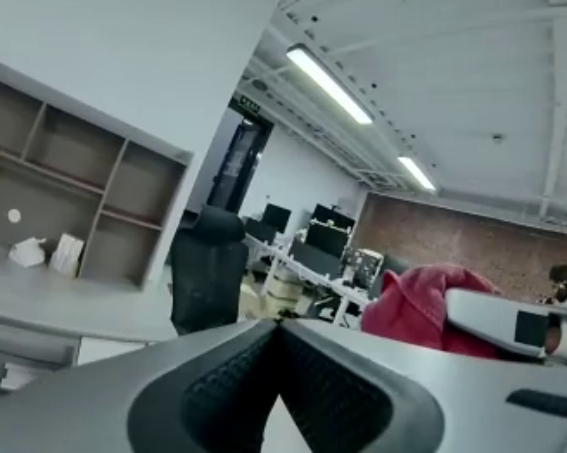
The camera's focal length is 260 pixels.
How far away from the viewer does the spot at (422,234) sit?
5273mm.
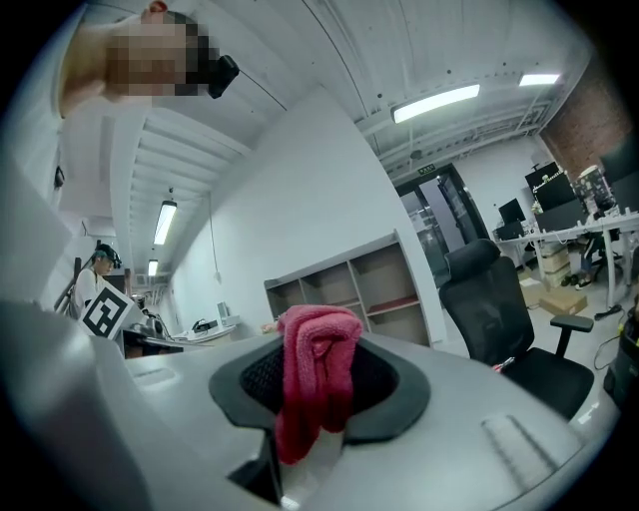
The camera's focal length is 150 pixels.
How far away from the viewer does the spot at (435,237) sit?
2940mm.
